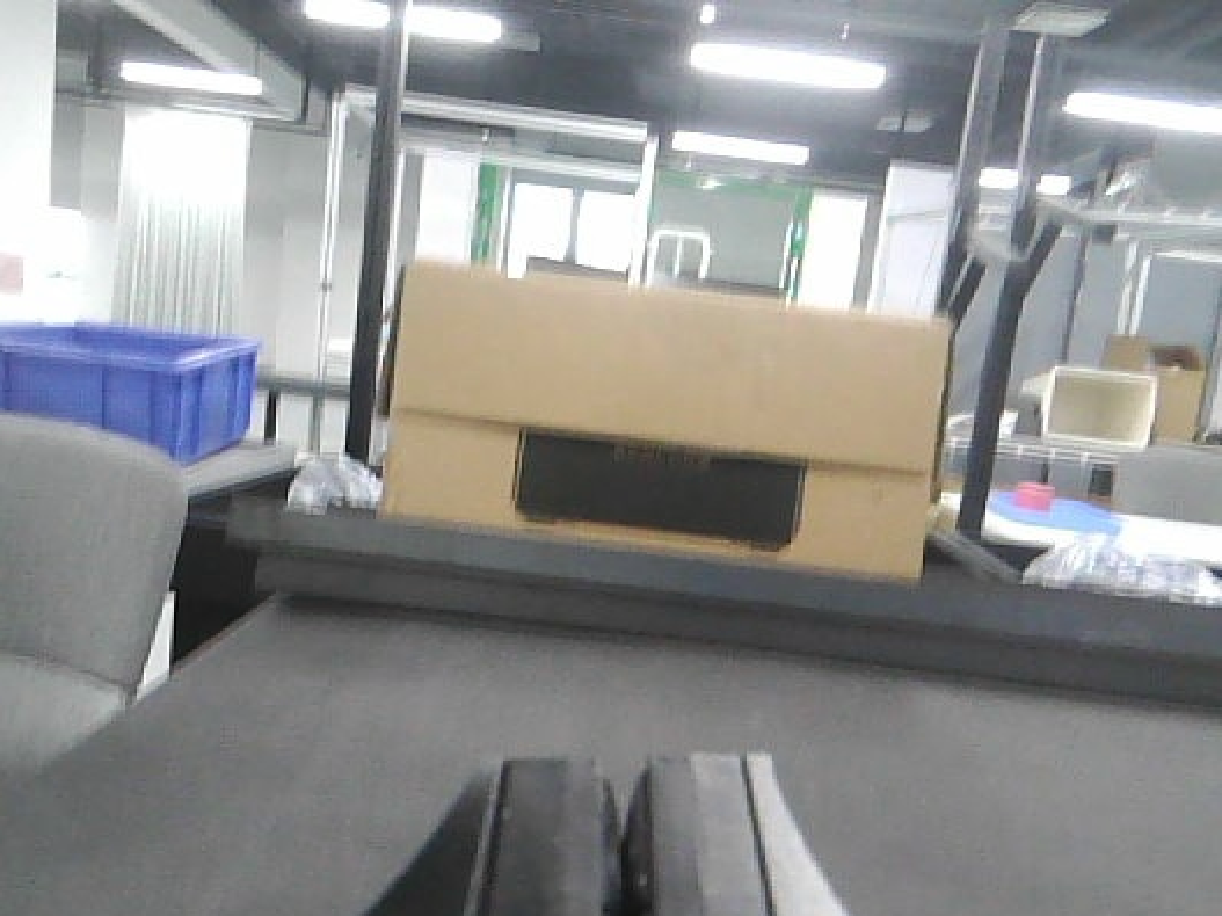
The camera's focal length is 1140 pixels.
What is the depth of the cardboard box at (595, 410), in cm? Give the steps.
Physical size ≈ 42.4 cm
Edges: (396, 386), (932, 451)
Size in the image = sqrt((932 - 396)^2 + (451 - 386)^2) = 540 px
Distance = focal length * physical size / size in the image = 1140 * 42.4 / 540 = 89.5 cm
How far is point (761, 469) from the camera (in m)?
0.902
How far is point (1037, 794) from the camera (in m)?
0.686
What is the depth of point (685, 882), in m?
0.091
